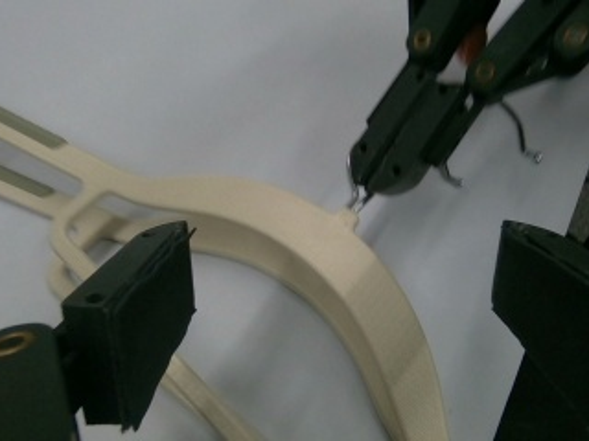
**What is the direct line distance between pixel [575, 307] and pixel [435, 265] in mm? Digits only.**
91

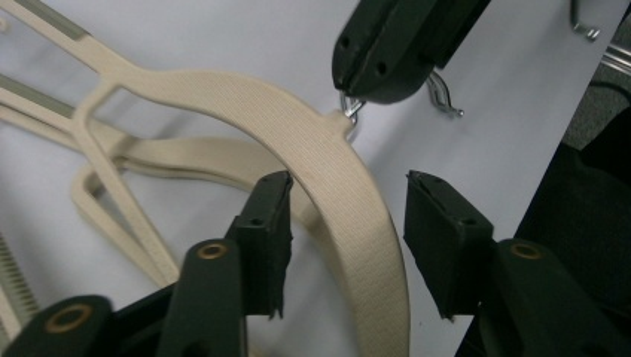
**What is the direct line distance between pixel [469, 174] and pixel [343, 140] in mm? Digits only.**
79

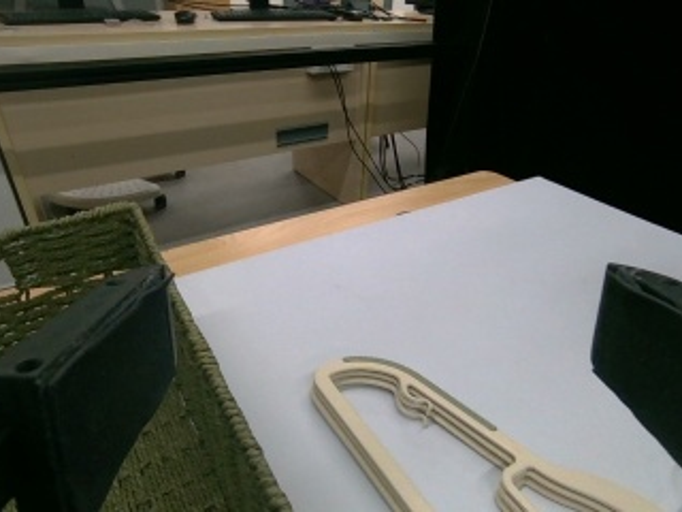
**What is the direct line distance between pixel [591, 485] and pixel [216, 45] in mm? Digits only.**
1417

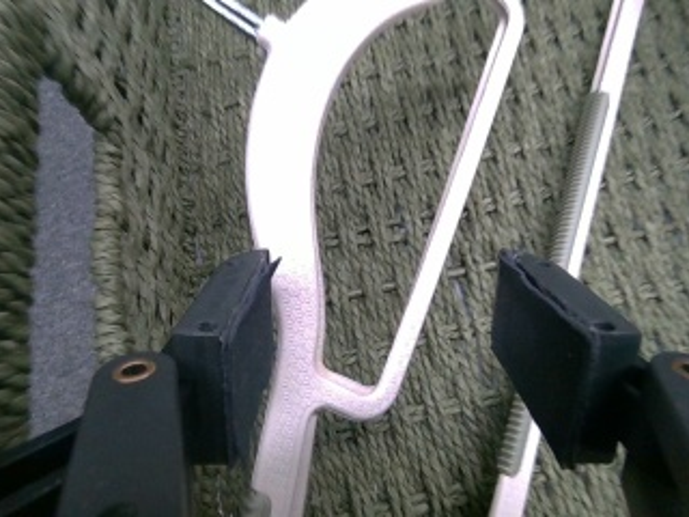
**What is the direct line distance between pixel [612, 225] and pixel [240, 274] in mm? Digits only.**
161

